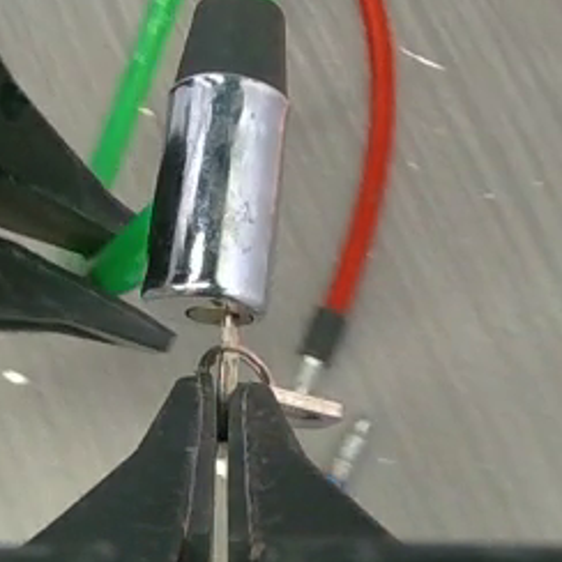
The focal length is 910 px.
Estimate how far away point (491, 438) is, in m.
0.44
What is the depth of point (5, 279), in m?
0.18
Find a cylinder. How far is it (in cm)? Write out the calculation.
Pixel: (210, 252)
Endpoints: (203, 318), (228, 75)
Size in the image = sqrt((228 - 203)^2 + (318 - 75)^2) = 244 px
Real size: about 4.2 cm
Depth = focal length * real size / size in the image = 910 * 4.2 / 244 = 15.7 cm
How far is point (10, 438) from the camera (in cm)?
43.6
